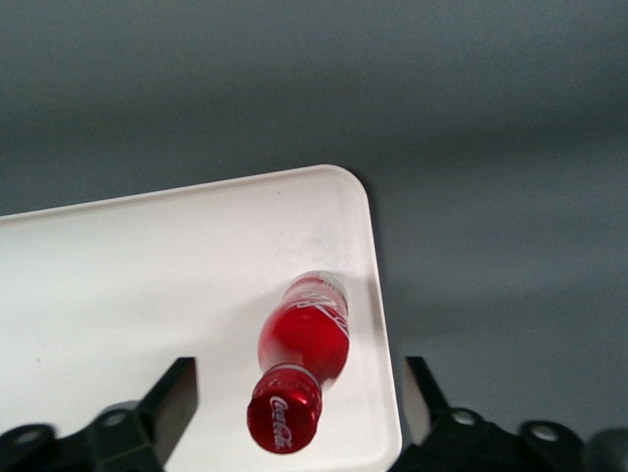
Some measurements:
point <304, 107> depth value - 0.313 meters
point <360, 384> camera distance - 0.325 meters
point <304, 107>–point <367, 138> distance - 0.058 meters
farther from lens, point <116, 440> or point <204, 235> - point <204, 235>
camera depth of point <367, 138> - 0.312 meters
